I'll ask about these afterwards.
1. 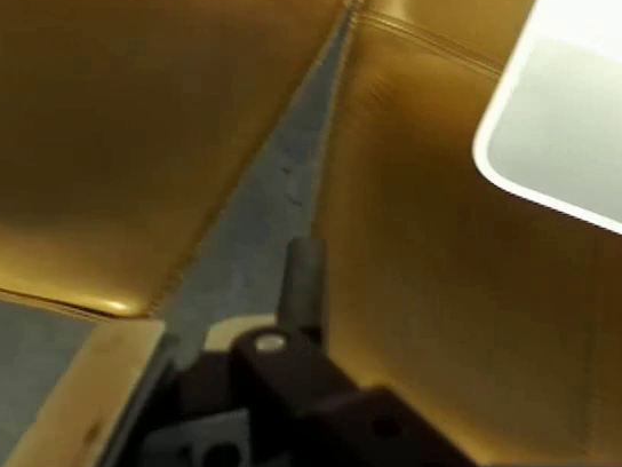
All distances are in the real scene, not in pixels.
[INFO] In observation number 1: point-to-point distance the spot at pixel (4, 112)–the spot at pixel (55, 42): 6 cm.
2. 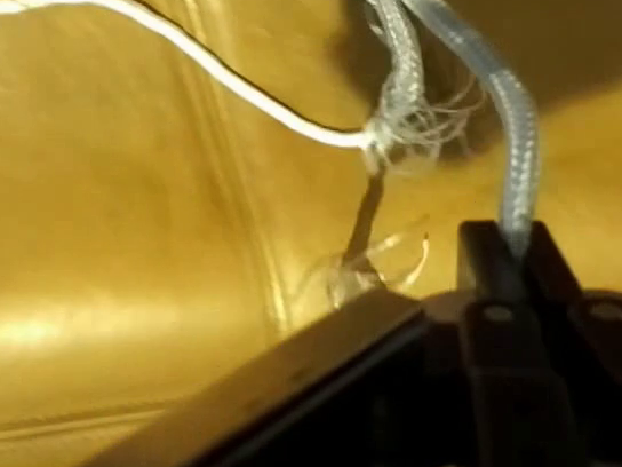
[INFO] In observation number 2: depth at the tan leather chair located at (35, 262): 41 cm.
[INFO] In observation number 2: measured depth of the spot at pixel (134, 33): 35 cm.
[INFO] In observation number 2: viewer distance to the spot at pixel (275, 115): 35 cm.
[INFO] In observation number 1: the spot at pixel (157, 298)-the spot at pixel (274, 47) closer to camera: The spot at pixel (157, 298).
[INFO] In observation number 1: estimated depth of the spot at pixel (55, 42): 49 cm.
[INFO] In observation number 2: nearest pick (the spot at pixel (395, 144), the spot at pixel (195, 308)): The spot at pixel (395, 144).
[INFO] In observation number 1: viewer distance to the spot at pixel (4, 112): 46 cm.
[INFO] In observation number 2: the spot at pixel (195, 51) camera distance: 34 cm.
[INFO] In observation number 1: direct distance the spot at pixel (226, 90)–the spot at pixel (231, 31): 5 cm.
